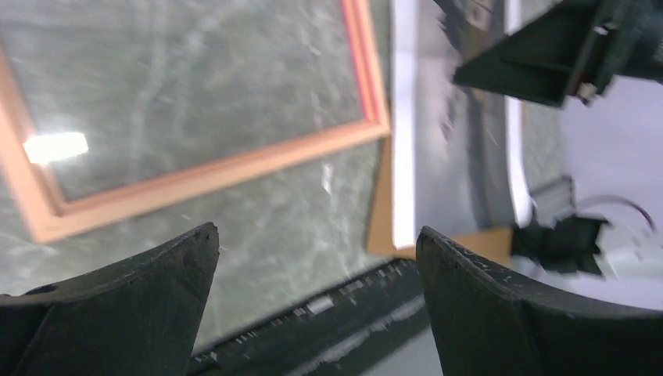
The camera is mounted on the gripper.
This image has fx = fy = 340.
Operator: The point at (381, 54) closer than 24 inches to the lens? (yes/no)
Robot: yes
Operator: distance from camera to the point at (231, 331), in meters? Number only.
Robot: 0.321
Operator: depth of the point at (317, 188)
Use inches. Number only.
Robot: 14.3
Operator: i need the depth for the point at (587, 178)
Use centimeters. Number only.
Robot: 71.6
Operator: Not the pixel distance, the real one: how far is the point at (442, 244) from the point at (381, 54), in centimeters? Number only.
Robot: 33.9
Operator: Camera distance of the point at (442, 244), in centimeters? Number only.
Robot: 11.7
